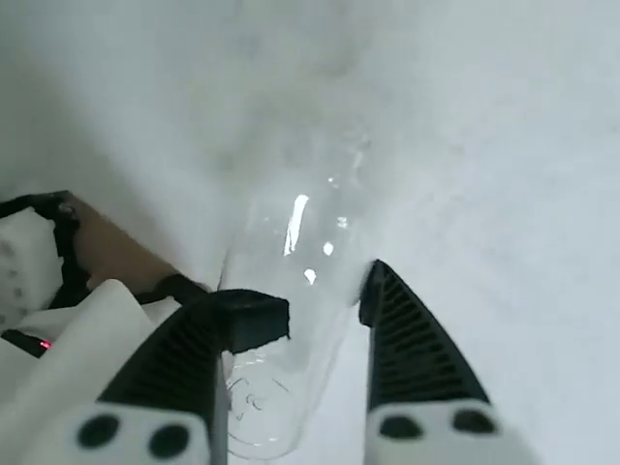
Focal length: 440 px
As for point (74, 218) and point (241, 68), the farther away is point (74, 218).
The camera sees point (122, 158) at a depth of 139 millimetres.
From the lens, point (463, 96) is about 113 millimetres away.
